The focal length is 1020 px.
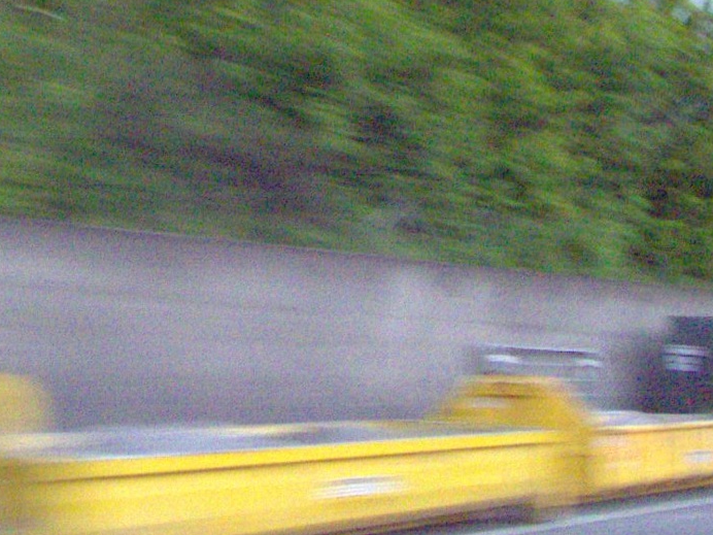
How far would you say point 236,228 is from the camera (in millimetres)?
13969

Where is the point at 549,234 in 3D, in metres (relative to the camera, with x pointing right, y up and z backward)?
(3.68, 0.57, -20.85)

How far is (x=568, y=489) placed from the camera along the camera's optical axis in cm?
1093

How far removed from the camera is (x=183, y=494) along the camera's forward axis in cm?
721

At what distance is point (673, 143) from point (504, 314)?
11.3 meters

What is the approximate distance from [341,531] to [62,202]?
5.87 meters

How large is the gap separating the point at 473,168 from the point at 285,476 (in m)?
13.2

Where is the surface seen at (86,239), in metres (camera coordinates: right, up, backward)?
(-3.03, 0.32, -11.26)

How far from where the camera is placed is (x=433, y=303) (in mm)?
16072

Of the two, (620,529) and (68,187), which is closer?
(620,529)

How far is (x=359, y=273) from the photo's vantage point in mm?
14730

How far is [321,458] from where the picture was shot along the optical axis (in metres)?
8.35

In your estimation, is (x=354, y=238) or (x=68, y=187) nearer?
(x=68, y=187)

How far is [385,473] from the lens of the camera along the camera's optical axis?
882 cm

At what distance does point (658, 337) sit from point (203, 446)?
49.1 ft

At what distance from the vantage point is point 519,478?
34.4 feet

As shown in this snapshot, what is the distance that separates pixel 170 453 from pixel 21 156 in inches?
263

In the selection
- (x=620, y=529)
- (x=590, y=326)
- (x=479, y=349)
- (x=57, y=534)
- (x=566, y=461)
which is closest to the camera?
(x=57, y=534)

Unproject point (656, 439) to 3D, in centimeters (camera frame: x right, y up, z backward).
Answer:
(362, -205, -1306)

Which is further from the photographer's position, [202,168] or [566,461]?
[202,168]

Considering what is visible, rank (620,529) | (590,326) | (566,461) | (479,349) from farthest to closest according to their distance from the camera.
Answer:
1. (590,326)
2. (479,349)
3. (566,461)
4. (620,529)

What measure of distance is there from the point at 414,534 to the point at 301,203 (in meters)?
7.28

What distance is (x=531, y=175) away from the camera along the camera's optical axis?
21.3m
